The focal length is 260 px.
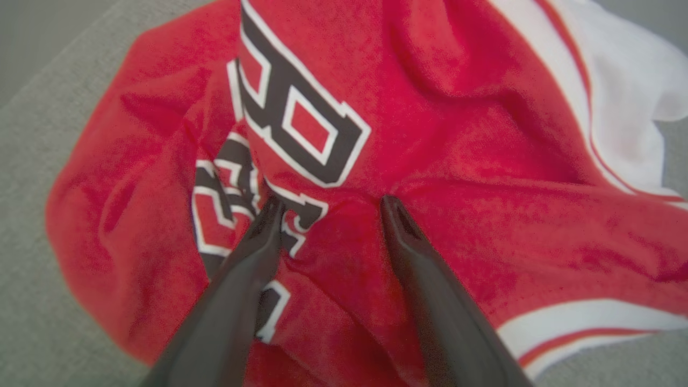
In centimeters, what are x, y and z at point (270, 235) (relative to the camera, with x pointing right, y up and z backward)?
(-2.2, -1.6, -8.2)

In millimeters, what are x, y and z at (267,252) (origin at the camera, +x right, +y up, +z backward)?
(-22, -20, -79)

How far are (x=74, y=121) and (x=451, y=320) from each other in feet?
0.52

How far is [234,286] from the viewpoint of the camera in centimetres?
6.7

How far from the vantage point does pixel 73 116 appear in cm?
10.6

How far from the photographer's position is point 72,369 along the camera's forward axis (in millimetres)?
86

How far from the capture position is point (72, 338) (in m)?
0.09

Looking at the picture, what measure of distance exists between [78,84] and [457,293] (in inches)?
6.61

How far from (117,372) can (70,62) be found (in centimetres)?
13.2

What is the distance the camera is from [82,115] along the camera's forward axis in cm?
10.6

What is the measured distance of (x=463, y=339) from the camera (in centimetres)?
5.6

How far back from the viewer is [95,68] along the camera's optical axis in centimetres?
11.1

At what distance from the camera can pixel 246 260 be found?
0.07 metres

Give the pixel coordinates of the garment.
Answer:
(457, 162)
